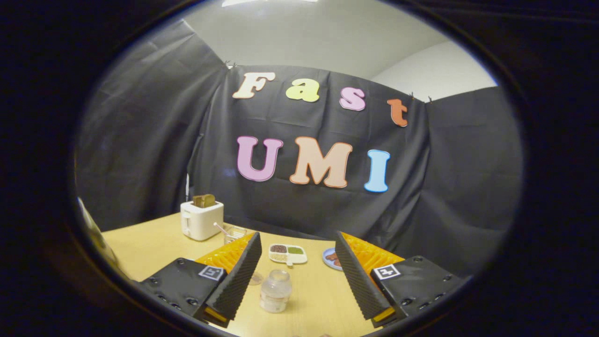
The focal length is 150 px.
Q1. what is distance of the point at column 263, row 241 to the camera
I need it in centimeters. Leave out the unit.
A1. 60.8

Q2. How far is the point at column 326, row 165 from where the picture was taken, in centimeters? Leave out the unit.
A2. 87.2

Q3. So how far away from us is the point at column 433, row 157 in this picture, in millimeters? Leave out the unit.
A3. 797

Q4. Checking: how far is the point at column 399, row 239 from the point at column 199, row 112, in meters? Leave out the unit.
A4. 1.736

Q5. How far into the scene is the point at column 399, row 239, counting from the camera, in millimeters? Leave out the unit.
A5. 802

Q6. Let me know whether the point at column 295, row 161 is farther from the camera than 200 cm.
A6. No

